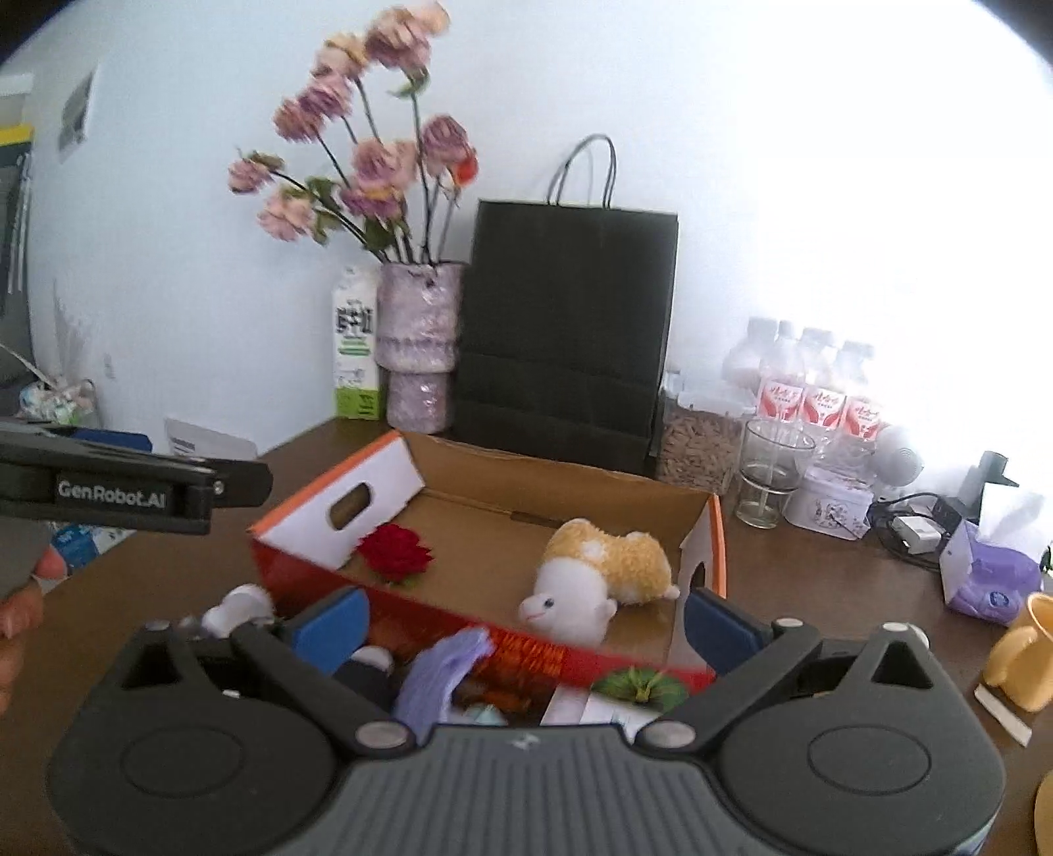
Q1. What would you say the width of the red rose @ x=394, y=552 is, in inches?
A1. ~2.0 inches

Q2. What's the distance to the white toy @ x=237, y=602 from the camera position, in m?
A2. ~0.302 metres

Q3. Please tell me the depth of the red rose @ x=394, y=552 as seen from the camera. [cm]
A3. ~39.3 centimetres

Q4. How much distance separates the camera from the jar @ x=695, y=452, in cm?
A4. ~56.9 centimetres

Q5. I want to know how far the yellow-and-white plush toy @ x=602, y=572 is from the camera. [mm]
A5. ~359 millimetres

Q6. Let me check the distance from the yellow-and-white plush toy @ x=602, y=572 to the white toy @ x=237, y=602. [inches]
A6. ~10.8 inches

